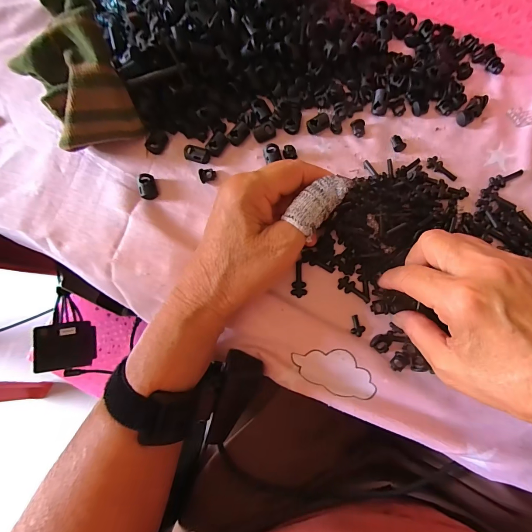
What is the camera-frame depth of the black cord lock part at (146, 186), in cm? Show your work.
Edge pixels: (147, 173), (147, 200)
Physical size parallel to the image plane ≈ 2.3 cm
Size in the image = 200 - 173 = 27 px
Focal length ≈ 310 px
Depth = focal length * physical size / size in the image = 310 * 2.3 / 27 = 26.4 cm
